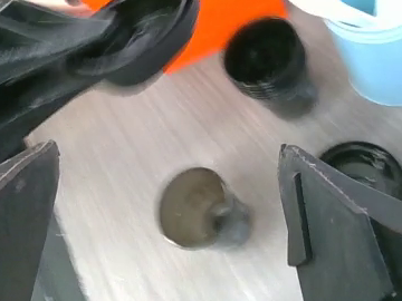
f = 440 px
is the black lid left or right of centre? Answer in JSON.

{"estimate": "right"}

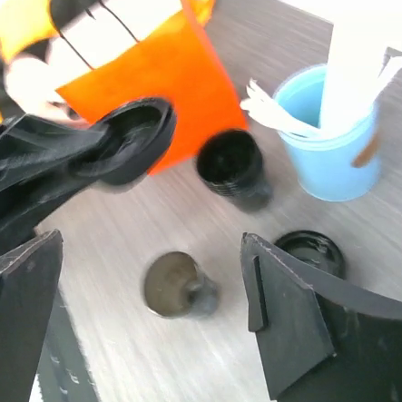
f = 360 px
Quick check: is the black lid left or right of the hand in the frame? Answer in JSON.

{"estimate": "right"}

